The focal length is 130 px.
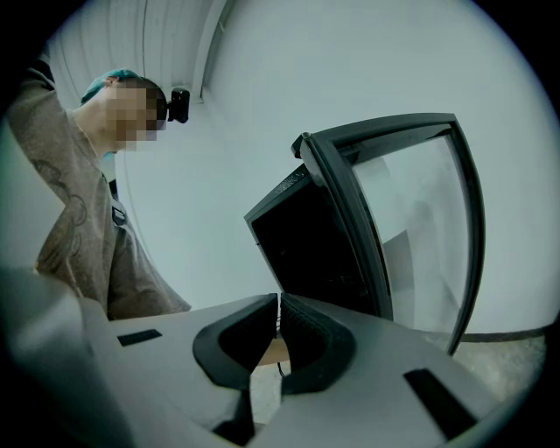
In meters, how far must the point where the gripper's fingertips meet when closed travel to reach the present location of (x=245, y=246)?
0.994

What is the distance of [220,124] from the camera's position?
40.32 inches

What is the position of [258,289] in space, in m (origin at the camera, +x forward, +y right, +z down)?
(1.044, -0.186, 0.527)

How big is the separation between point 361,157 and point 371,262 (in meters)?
0.121

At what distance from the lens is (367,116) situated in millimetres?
372

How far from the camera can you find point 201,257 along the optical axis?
878 millimetres

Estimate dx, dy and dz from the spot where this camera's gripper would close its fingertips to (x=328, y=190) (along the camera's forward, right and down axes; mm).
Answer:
(23, 56, -90)

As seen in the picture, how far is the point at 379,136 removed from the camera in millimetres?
114

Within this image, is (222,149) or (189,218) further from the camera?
(222,149)

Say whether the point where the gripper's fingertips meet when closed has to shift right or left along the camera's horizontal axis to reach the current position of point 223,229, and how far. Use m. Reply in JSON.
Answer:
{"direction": "left", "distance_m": 0.442}

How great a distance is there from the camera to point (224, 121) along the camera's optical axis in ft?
3.214

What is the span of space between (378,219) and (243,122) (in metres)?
1.147

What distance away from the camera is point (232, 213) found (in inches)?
41.25

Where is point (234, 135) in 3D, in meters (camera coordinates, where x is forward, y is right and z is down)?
(0.969, -0.392, -0.785)

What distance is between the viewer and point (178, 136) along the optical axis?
34.95 inches

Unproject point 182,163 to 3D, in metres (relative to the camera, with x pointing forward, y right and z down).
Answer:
(0.894, -0.821, -0.531)

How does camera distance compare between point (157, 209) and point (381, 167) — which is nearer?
point (381, 167)

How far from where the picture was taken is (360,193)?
122mm

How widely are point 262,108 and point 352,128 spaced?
906mm

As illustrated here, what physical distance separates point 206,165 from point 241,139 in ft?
1.225

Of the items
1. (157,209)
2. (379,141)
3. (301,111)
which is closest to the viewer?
(379,141)

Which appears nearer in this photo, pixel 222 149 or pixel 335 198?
pixel 335 198

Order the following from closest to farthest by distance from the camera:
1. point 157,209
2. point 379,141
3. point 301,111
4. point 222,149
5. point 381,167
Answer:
point 379,141 < point 381,167 < point 301,111 < point 157,209 < point 222,149

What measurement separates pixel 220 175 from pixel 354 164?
3.801ft

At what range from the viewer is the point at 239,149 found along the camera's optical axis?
3.272ft

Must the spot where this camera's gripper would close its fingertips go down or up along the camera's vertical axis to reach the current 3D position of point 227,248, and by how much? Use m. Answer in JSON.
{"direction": "down", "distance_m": 0.115}

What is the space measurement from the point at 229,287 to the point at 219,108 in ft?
5.338
